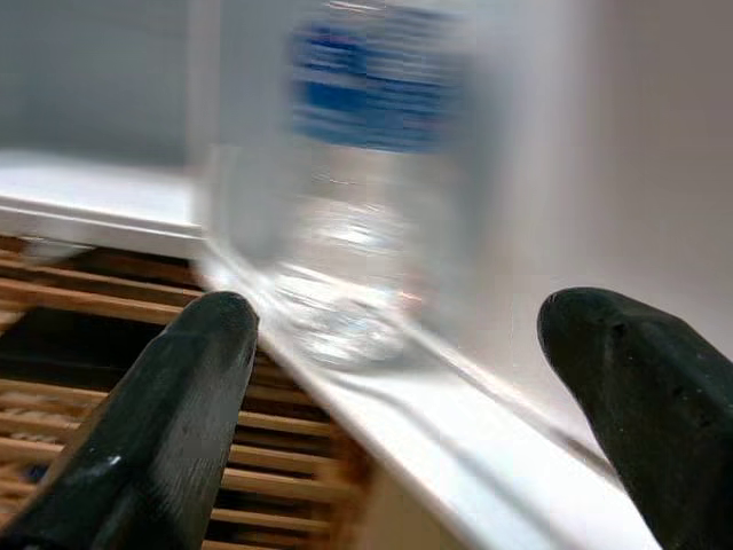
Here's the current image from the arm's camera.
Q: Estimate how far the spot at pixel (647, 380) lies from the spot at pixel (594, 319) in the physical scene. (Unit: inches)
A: 0.6 in
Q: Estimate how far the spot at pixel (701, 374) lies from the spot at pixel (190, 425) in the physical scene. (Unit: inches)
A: 2.8 in
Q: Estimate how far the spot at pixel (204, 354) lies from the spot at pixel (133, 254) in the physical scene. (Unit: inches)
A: 14.8 in
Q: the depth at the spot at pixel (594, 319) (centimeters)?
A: 8.2 cm
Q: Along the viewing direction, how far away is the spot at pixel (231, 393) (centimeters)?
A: 8.7 cm
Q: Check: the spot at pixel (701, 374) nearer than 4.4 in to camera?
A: yes
